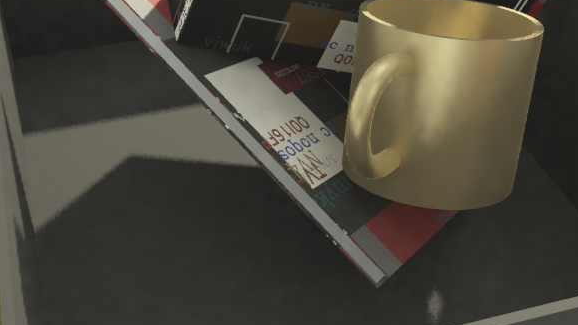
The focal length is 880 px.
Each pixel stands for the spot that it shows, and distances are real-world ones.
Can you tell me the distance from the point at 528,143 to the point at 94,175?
0.259 m

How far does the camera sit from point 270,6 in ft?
1.353

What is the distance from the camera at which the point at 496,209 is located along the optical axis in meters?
0.494

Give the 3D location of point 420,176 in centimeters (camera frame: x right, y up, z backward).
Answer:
(5.6, -0.6, -37.9)

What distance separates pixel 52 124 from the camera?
0.552 metres

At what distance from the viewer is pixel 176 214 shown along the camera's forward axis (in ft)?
1.603

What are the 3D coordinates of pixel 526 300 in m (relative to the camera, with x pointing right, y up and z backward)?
(0.118, -0.069, -0.442)

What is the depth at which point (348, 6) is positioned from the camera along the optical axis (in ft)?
1.388

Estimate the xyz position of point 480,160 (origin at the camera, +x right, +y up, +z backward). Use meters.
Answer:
(0.082, 0.001, -0.378)

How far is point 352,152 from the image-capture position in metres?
0.350

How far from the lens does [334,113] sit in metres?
0.453

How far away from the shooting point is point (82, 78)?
59.2 cm

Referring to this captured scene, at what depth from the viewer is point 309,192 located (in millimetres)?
396
